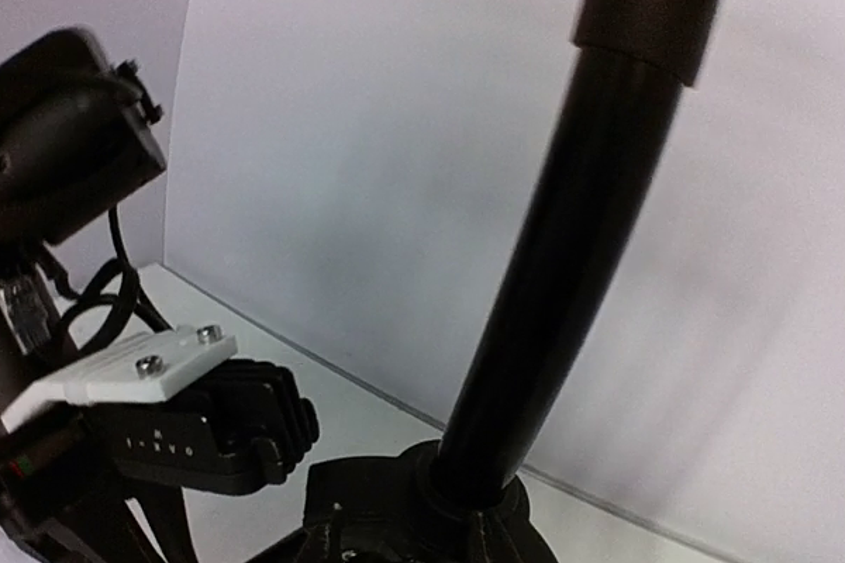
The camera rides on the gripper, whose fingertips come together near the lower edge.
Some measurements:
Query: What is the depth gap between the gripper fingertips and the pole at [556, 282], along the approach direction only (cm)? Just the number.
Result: 1.1
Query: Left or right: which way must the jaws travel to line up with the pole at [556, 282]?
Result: right
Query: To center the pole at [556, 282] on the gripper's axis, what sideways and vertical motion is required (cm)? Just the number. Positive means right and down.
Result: 2.6, -5.5
